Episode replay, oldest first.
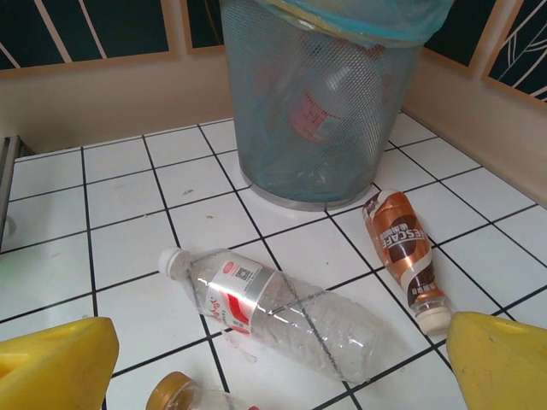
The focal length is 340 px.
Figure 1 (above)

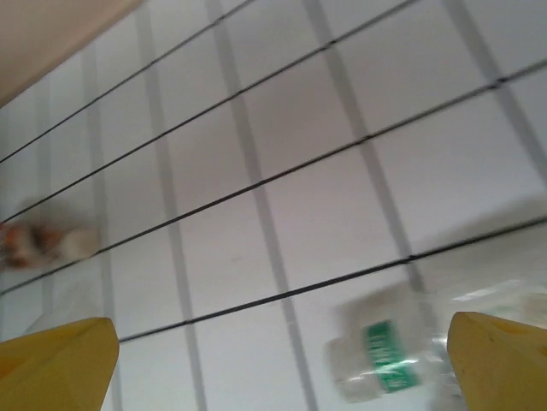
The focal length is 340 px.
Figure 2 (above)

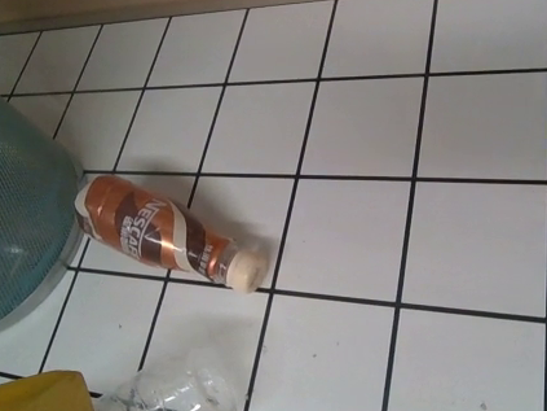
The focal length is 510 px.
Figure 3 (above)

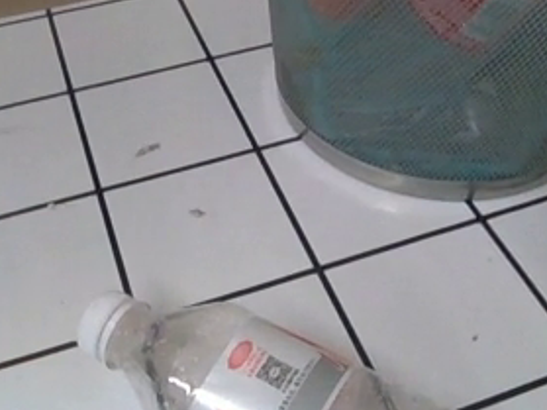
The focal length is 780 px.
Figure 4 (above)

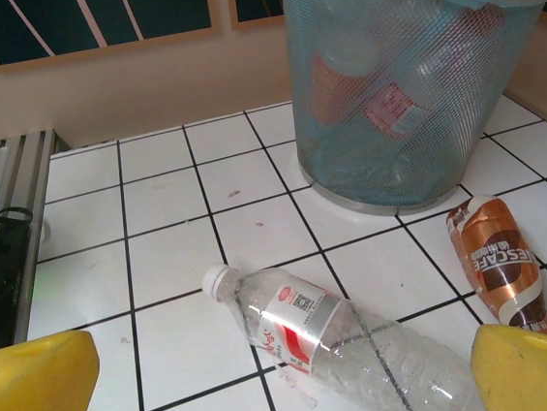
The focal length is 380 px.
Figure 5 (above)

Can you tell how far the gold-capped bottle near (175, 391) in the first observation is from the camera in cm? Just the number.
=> 25.6
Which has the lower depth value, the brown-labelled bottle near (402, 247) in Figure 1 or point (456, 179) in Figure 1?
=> brown-labelled bottle near (402, 247) in Figure 1
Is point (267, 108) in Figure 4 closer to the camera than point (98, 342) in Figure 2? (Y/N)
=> N
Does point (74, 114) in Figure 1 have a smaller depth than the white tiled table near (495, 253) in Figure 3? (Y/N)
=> N
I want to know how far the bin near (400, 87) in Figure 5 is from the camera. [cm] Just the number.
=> 31.5
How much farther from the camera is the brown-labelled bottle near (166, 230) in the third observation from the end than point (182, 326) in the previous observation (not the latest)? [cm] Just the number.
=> 6.1
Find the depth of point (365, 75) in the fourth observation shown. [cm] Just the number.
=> 39.9
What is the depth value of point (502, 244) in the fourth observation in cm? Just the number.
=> 43.1
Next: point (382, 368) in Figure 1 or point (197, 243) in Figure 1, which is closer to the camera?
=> point (382, 368) in Figure 1
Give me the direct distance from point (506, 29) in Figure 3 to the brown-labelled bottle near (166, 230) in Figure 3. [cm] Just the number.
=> 32.5
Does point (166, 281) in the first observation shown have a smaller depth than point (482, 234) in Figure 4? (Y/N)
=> Y
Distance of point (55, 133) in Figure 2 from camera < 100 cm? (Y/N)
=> Y
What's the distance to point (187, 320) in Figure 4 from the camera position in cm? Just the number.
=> 34.4
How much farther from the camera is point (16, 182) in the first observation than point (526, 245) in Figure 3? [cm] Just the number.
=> 15.8
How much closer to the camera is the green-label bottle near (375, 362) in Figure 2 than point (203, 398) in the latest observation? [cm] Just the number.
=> 11.4
